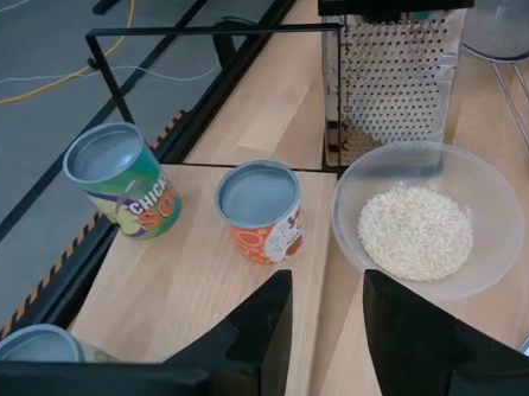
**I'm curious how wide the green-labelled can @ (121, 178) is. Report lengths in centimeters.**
roughly 6.0cm

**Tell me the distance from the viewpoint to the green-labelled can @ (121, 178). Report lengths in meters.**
roughly 0.287m

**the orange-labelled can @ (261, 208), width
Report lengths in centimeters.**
roughly 6.0cm

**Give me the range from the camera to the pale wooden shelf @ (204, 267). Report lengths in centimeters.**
roughly 32.7cm

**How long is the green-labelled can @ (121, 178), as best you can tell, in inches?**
roughly 4.1in

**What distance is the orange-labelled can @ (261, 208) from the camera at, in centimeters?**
roughly 29.2cm

